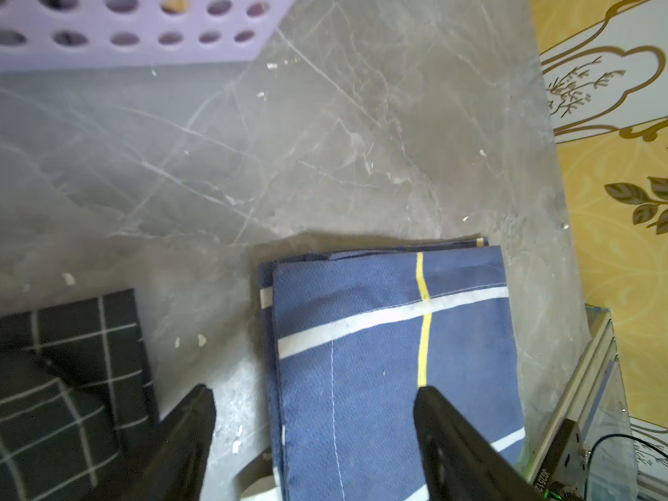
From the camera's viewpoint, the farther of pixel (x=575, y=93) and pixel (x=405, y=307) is pixel (x=575, y=93).
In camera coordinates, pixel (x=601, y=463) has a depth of 41 cm.
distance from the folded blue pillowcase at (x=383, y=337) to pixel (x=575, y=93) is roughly 46 cm
